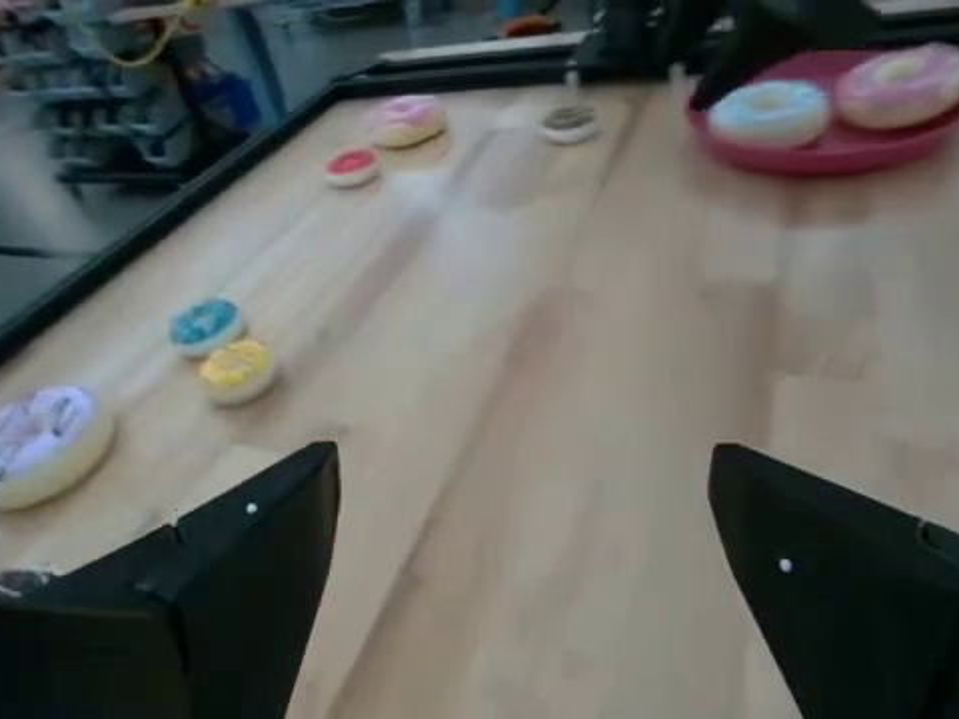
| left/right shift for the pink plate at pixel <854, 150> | 23.8cm right |
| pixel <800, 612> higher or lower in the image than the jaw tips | lower |
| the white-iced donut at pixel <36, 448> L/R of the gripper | left |
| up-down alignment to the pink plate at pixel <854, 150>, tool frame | 4.5cm up |
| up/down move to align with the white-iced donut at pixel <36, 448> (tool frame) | 10.5cm down |
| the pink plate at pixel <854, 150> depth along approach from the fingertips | 34.6cm |
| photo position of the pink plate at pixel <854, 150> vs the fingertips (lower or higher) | higher |
